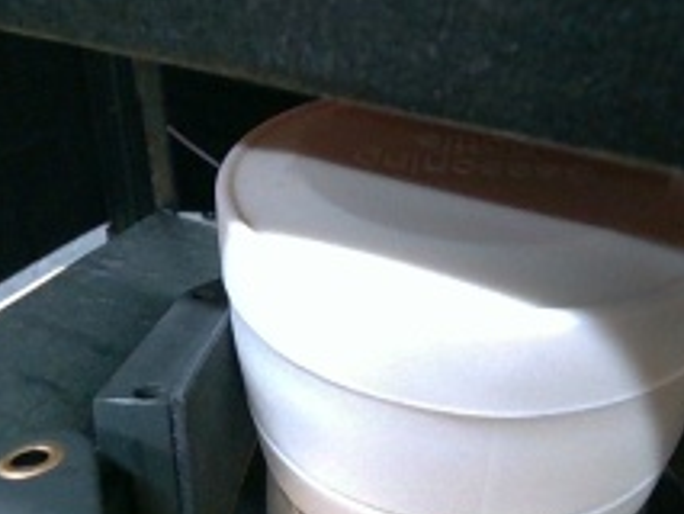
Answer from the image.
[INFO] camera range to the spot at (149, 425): 0.071 m.
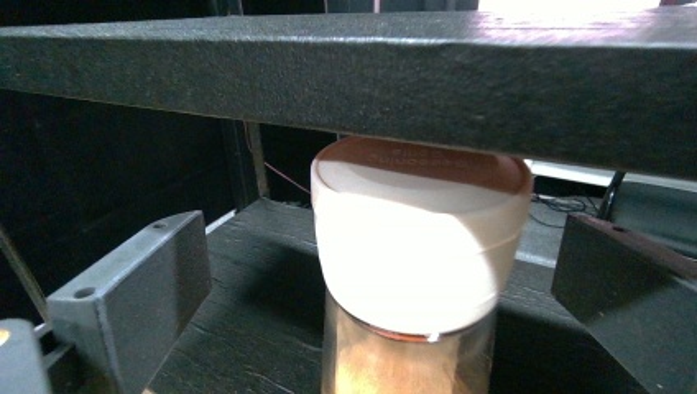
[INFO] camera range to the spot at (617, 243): 0.076 m.
